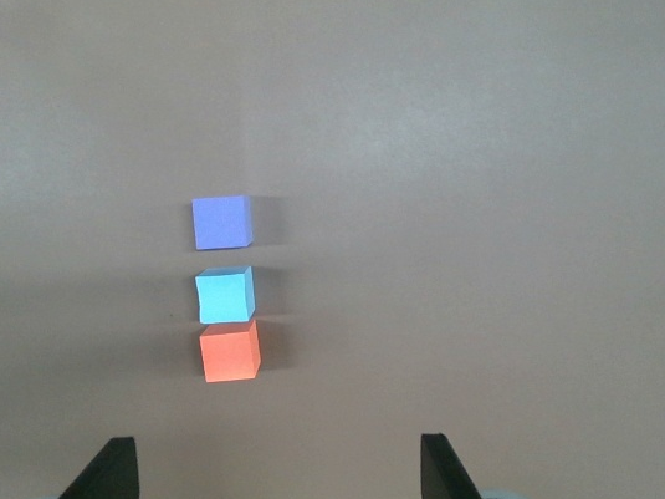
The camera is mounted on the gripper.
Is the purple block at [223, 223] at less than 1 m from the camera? yes
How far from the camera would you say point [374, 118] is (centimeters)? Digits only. 61.3
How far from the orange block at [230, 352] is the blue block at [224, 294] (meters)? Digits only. 0.074
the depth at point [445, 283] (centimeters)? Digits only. 64.2
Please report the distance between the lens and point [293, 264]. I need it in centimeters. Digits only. 63.7
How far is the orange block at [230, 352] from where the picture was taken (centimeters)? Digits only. 58.6
